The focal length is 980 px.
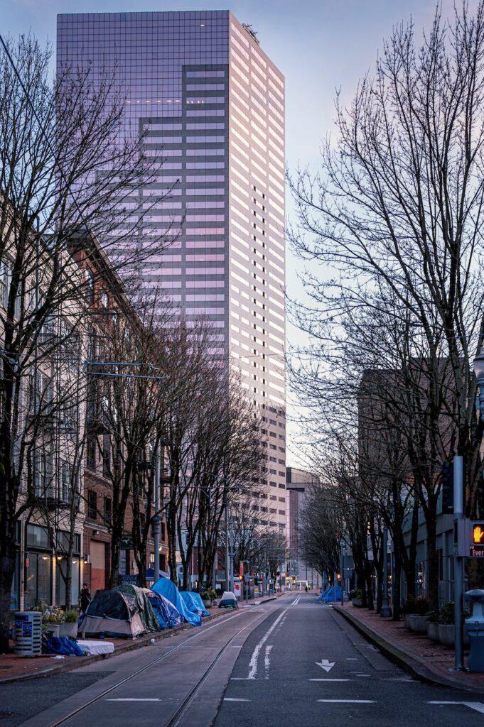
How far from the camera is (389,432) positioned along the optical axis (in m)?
35.6

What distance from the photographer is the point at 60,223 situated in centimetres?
2438

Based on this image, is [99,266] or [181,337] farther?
[181,337]

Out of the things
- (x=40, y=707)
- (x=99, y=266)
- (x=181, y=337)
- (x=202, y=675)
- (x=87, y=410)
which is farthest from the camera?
(x=181, y=337)

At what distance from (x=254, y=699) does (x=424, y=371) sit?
9.89 m

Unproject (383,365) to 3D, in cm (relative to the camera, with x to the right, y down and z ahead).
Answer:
(384, 5, 2667)

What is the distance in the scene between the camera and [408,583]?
4025 centimetres

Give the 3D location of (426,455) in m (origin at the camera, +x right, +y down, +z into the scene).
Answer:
(5.14, 2.56, 27.34)

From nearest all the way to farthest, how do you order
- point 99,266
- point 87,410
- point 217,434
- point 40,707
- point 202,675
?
point 40,707, point 202,675, point 99,266, point 87,410, point 217,434

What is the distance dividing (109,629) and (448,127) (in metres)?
19.9

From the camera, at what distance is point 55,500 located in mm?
41969

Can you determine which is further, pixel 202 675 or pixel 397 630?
pixel 397 630

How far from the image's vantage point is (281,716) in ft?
46.5

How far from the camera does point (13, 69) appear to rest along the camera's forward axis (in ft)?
69.6

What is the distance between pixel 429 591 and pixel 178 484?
23364mm

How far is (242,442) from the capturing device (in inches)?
2323

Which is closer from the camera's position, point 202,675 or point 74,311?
point 202,675

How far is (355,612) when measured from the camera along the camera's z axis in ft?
192

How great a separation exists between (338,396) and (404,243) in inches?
170

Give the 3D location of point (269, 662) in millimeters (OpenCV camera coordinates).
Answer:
(651, 7222, 23703)

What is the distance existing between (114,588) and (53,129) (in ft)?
56.8

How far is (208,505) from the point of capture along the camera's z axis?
6381cm

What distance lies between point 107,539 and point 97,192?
40.7 meters
